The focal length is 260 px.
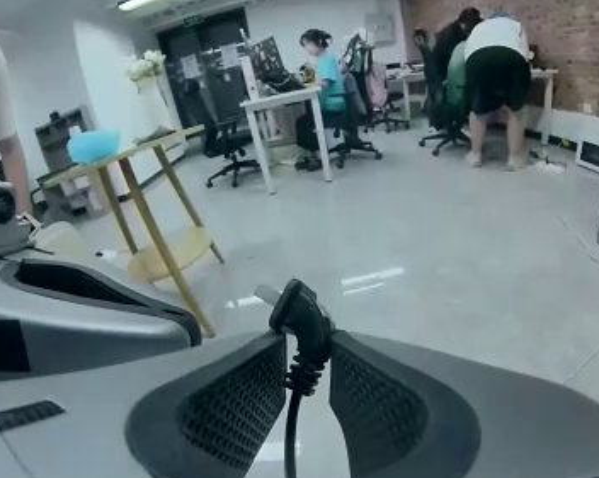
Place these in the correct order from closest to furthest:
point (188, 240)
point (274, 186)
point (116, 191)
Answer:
1. point (188, 240)
2. point (274, 186)
3. point (116, 191)

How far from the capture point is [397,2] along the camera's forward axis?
11.833 feet

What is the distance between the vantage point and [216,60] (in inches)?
163.29

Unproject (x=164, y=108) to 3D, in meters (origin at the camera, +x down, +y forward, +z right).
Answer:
(-0.514, 0.894, -0.555)

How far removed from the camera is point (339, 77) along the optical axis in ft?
6.42

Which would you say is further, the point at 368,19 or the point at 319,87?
the point at 368,19

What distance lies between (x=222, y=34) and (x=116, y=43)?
203.1 cm

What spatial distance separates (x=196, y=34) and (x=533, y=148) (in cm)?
565.0

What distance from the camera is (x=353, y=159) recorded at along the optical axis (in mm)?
2537

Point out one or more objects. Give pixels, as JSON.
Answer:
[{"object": "cable", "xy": [290, 448]}]

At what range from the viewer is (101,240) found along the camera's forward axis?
2098 millimetres

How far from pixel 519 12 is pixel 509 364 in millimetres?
3410

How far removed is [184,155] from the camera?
4811 millimetres

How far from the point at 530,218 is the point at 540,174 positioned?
0.77 m

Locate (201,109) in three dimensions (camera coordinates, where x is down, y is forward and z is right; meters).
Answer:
(-1.302, 2.352, -1.021)

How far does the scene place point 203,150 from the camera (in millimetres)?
2443

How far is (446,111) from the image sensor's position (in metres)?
2.01

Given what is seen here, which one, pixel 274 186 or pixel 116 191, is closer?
pixel 274 186
